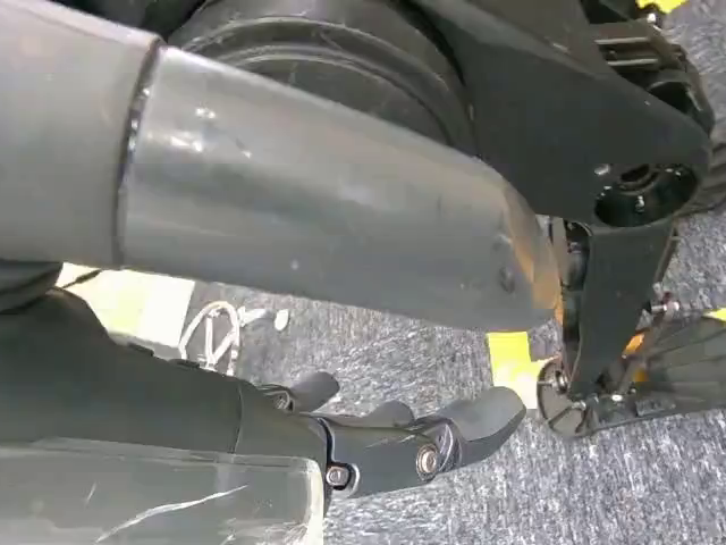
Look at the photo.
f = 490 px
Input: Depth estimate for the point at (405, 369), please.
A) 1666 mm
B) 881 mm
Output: B) 881 mm
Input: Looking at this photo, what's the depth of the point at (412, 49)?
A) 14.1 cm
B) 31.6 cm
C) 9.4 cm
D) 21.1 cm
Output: A) 14.1 cm
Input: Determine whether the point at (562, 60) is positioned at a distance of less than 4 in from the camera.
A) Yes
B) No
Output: B) No
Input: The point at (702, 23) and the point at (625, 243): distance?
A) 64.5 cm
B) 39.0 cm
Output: A) 64.5 cm
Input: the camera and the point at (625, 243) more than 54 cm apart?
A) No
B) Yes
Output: A) No
